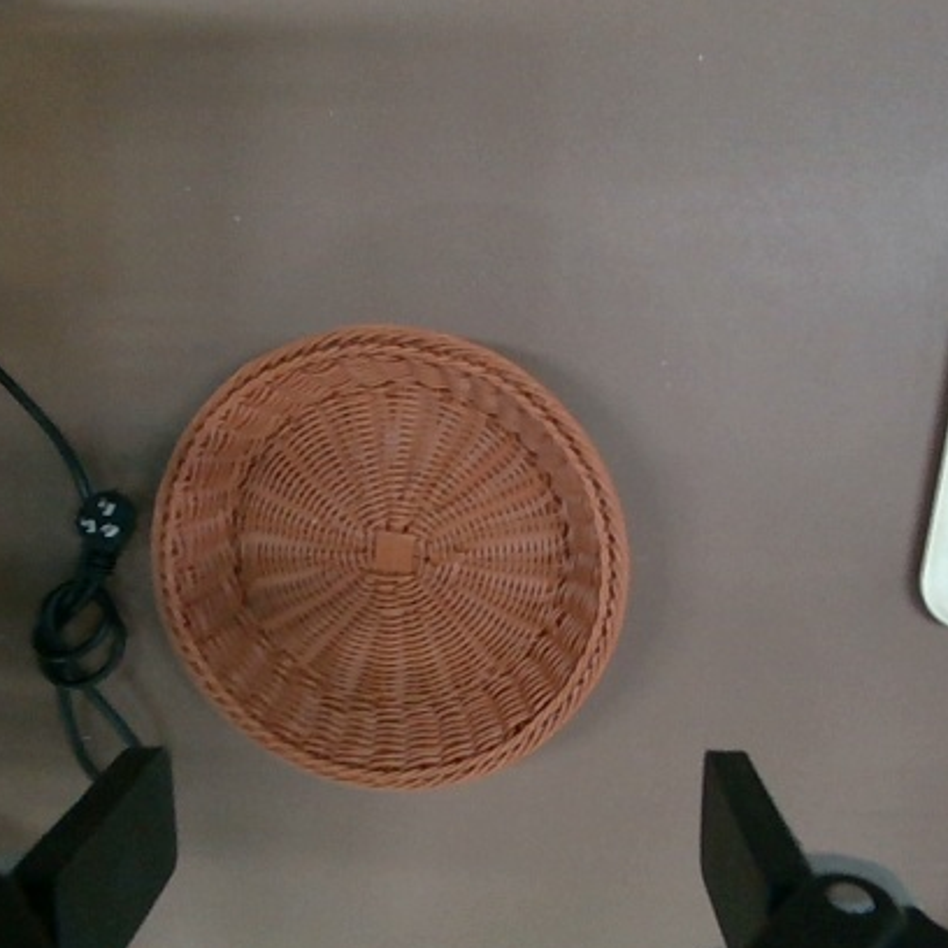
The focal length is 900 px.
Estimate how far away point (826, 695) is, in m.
0.608
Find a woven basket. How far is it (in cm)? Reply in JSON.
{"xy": [396, 565], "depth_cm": 58.8}
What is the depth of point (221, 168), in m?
0.563
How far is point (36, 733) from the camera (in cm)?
64.2
